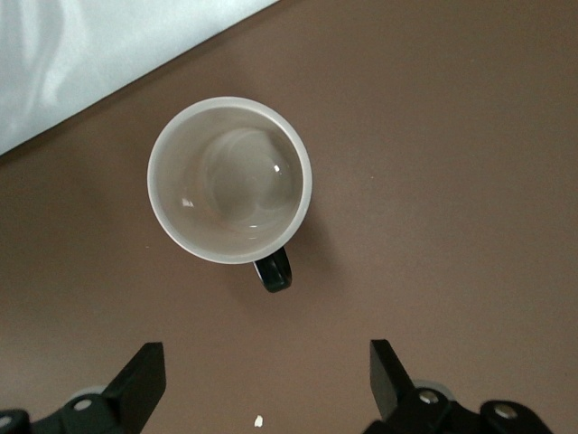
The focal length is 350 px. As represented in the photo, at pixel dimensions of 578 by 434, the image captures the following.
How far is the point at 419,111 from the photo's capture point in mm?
279

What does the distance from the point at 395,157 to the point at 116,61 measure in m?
0.236

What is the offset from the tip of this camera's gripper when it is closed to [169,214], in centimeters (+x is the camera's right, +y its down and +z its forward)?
(-6.4, -6.2, 5.1)

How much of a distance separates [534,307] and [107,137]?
1.261 feet

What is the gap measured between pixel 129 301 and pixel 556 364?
1.221 ft

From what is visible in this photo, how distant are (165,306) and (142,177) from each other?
111 mm

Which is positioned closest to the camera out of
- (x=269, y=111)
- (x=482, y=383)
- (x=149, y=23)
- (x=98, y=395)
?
(x=98, y=395)

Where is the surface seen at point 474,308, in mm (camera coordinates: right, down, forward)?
(156, 77, 295)

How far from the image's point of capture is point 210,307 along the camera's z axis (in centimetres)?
29.9

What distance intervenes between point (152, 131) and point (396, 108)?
7.81 inches

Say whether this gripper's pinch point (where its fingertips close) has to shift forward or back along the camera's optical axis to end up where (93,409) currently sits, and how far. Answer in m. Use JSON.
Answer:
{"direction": "back", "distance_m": 0.063}

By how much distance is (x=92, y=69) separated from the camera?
10.88 inches

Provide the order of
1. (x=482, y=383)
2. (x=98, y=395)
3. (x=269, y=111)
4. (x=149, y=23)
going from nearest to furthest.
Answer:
(x=98, y=395) < (x=269, y=111) < (x=149, y=23) < (x=482, y=383)

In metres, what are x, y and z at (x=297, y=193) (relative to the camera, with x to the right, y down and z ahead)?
(0.005, -0.021, 0.287)

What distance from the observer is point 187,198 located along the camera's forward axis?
26.2cm

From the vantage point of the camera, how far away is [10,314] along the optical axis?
0.301 meters

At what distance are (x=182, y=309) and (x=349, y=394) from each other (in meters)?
0.163

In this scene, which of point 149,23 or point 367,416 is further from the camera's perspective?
point 367,416

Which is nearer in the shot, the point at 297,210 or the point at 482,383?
the point at 297,210

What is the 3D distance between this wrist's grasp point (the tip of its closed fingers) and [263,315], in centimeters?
13.7

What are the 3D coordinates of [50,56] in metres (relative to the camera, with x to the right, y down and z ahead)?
(-0.192, -0.129, 0.276)

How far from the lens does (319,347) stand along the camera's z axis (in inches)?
11.83

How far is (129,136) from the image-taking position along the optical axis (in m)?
0.284

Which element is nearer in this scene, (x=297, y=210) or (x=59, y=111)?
(x=297, y=210)

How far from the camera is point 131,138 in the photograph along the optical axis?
285 mm

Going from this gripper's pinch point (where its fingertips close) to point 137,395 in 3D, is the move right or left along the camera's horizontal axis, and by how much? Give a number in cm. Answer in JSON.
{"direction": "left", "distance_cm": 4.4}

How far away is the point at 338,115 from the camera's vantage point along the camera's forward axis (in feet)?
0.921
